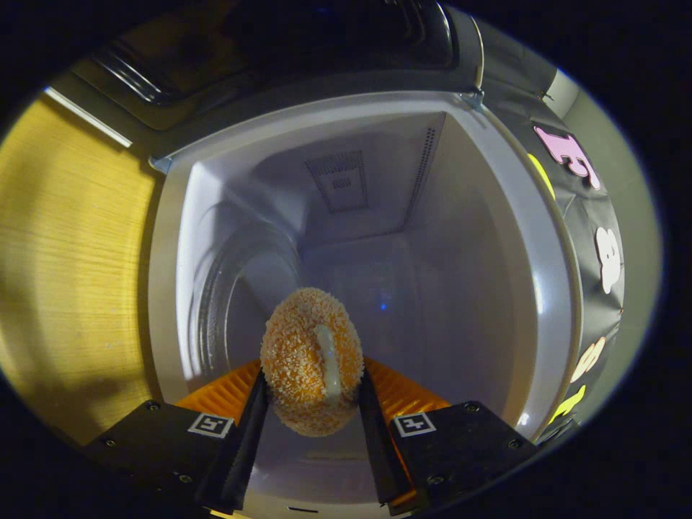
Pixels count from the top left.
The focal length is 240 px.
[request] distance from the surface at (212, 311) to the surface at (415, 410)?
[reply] The distance is about 12 centimetres.
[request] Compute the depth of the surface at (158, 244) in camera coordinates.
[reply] The camera is 10 centimetres from the surface at (158, 244).
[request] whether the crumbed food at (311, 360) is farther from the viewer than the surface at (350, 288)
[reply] no
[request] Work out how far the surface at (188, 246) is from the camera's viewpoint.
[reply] Somewhere near 10 centimetres.
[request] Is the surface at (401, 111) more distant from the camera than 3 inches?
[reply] yes
